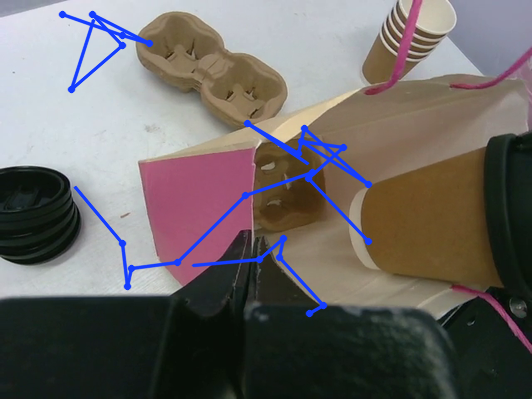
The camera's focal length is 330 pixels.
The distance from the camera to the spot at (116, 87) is 46.4 cm.
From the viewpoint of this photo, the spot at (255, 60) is 45.9 cm away.
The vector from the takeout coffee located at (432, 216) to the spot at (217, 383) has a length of 15.8 cm.
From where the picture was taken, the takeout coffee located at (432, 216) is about 18.0 cm away.
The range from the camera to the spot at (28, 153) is 40.6 cm.
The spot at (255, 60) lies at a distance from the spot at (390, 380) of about 48.3 cm.
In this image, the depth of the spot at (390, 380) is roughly 2.8 cm.
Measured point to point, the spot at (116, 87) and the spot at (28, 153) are 14.7 cm apart.
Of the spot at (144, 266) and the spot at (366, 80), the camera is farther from the spot at (366, 80).
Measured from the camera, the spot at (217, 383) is 6.3 cm away.
